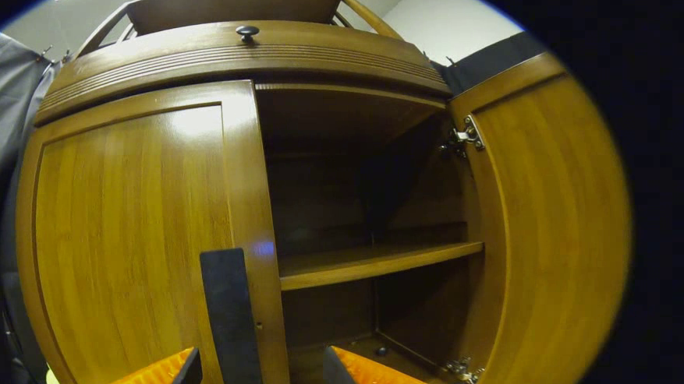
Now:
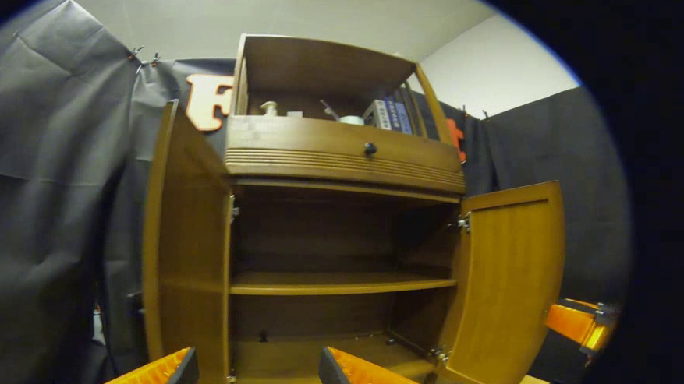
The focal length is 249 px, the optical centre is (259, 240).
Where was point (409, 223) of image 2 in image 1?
[379, 171]
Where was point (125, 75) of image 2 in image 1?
[29, 76]
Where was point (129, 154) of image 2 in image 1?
[20, 150]
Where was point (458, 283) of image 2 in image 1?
[484, 245]
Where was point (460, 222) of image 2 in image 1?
[460, 136]
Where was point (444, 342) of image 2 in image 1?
[470, 353]
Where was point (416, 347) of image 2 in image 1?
[424, 359]
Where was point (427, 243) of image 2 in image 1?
[413, 192]
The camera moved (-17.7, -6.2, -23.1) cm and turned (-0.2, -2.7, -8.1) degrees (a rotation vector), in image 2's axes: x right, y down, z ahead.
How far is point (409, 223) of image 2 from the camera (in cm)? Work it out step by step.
Match in image 1: (379, 171)
Lens distortion: too large to triangulate
Estimated depth ≈ 66.4 cm
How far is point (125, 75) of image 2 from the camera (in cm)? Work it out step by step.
Match in image 1: (29, 76)
Lens distortion: too large to triangulate
Estimated depth ≈ 57.5 cm
